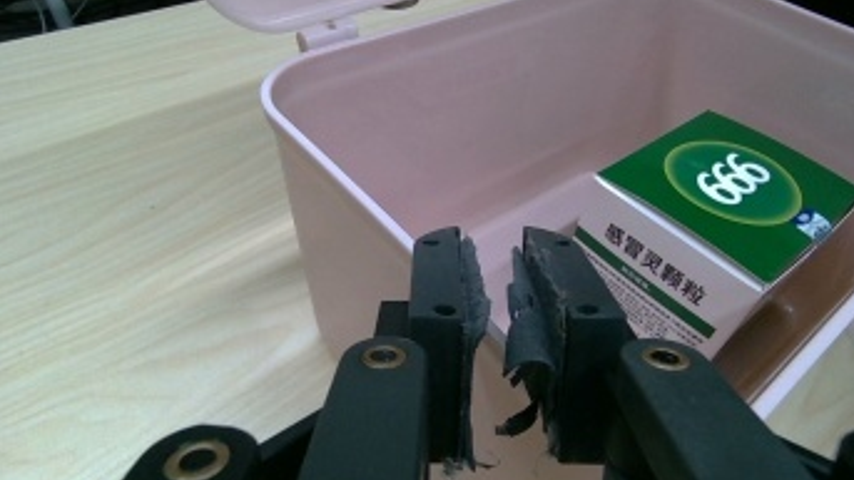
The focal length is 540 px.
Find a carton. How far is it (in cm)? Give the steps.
Location: (715, 217)
Edge pixels: (636, 152), (774, 284)
Apparent size = sqrt((774 - 636)^2 + (284 - 152)^2) = 191 px
Physical size: about 7.6 cm
Distance = focal length * physical size / apparent size = 540 * 7.6 / 191 = 21.5 cm
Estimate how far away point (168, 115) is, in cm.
35.9
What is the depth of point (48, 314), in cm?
24.8
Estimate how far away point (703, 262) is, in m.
0.195
